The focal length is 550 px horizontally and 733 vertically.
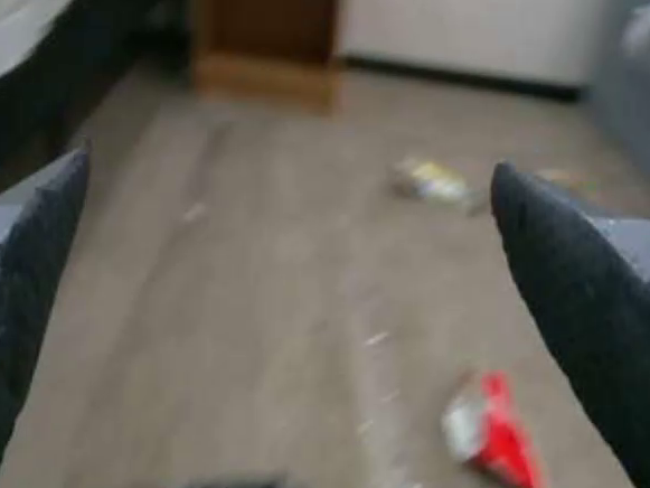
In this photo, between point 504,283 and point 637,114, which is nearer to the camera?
point 504,283

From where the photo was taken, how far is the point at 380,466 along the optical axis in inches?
27.64

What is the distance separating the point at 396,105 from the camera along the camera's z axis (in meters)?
1.657

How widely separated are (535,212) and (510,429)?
26.14 inches

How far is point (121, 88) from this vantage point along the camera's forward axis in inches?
56.32

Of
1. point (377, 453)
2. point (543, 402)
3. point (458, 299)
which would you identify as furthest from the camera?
point (458, 299)

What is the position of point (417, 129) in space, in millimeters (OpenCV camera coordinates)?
(249, -239, 1543)

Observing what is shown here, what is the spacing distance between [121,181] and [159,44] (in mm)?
806

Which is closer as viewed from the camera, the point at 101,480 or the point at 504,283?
the point at 101,480

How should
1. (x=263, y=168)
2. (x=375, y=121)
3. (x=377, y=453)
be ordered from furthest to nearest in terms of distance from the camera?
(x=375, y=121), (x=263, y=168), (x=377, y=453)

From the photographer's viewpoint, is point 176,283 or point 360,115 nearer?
point 176,283

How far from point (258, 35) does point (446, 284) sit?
0.990m

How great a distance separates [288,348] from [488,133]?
988mm

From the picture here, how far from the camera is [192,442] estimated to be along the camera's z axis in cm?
66.7

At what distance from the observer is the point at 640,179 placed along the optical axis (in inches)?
59.48

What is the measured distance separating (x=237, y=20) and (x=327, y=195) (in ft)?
2.461

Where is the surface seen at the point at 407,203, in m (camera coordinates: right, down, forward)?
(0.172, -0.068, 1.210)

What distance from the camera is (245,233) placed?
3.333 ft

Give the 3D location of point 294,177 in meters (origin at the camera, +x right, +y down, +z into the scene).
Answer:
(-0.070, -0.112, 1.214)

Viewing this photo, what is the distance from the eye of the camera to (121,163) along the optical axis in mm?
1128

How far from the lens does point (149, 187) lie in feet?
3.536

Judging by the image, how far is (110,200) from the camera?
1.018 m

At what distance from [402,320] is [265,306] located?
220mm
